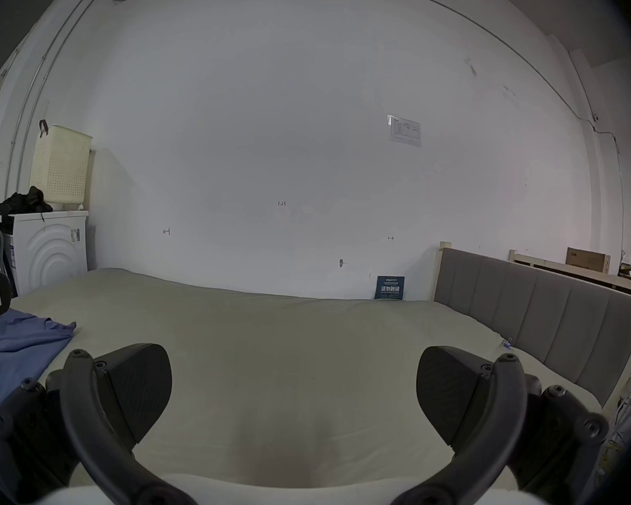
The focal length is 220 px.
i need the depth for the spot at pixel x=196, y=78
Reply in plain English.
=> The camera is 908 mm from the spot at pixel x=196, y=78.
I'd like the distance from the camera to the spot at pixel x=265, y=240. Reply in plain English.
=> Estimated at 1116 mm.
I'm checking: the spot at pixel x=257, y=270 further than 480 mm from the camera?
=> yep
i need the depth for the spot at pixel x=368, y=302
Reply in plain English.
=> 1116 mm from the camera.
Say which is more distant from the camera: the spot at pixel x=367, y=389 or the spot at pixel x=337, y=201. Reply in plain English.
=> My answer is the spot at pixel x=337, y=201.
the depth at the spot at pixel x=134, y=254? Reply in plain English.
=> Roughly 1032 mm.
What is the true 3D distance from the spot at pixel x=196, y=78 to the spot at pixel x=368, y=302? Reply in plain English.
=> Best guess: 1633 mm.
